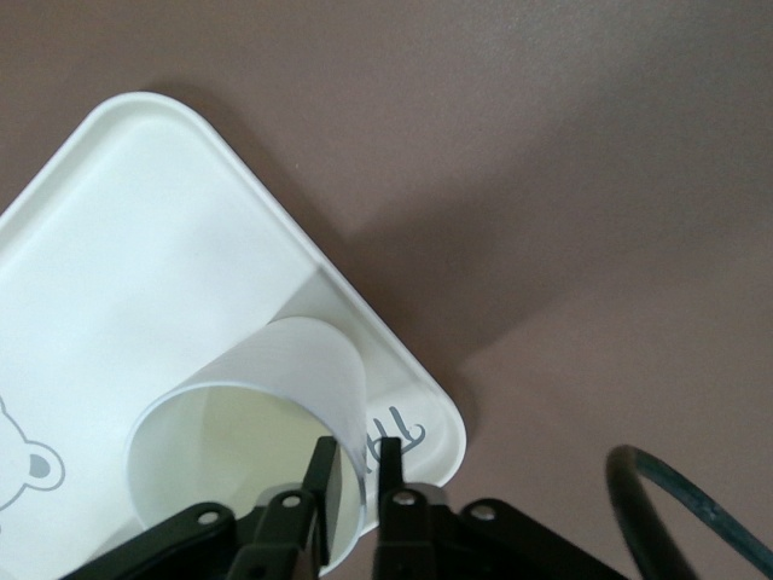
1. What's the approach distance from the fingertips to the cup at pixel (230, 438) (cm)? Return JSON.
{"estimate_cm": 3}
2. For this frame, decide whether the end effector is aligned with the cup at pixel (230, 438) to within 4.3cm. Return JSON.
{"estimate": false}
